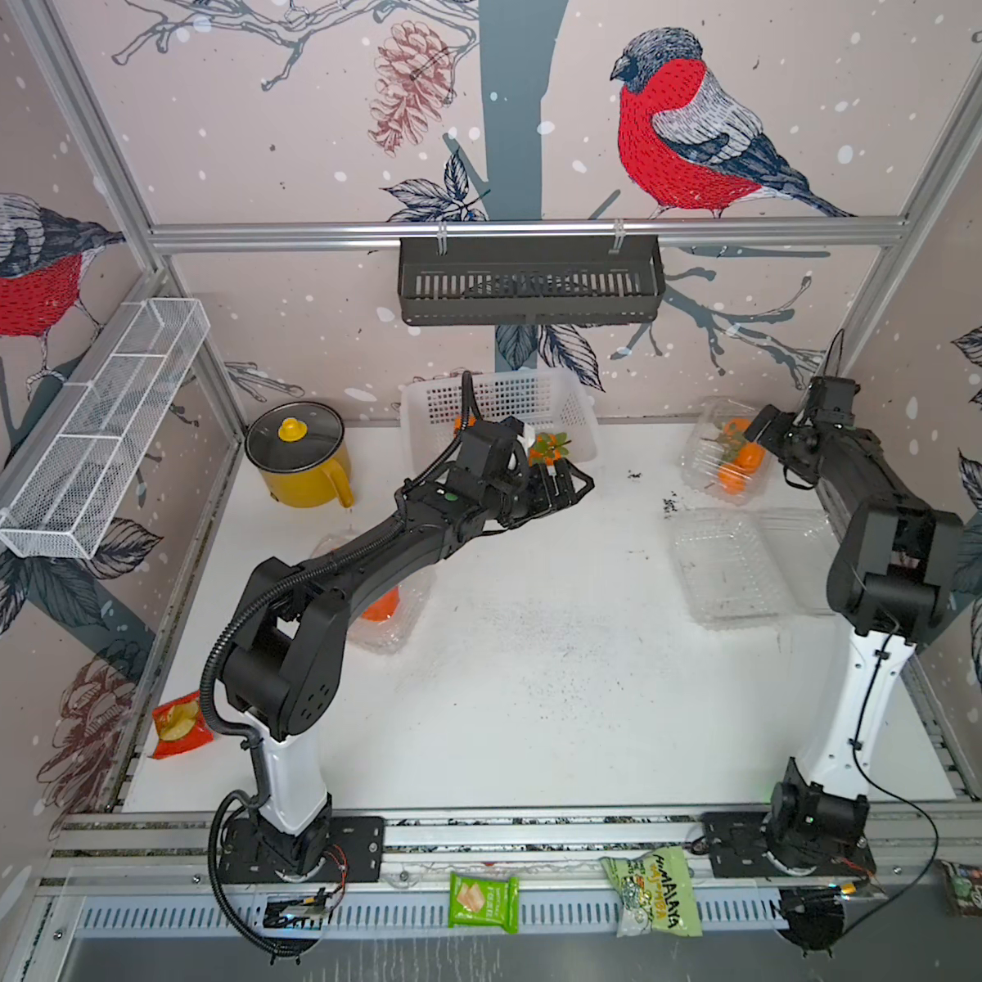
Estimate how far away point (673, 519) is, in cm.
109.1
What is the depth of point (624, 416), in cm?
126.5
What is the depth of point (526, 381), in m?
1.190
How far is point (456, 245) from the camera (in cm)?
93.7
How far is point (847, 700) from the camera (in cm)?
63.2
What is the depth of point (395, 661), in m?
0.908
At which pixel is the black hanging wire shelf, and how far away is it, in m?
(443, 280), 0.953 m
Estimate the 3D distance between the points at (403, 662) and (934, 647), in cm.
81.7
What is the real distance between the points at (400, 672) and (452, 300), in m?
0.638
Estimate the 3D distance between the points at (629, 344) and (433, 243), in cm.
43.4
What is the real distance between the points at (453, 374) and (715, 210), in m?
0.545
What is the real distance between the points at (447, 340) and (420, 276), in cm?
19.0
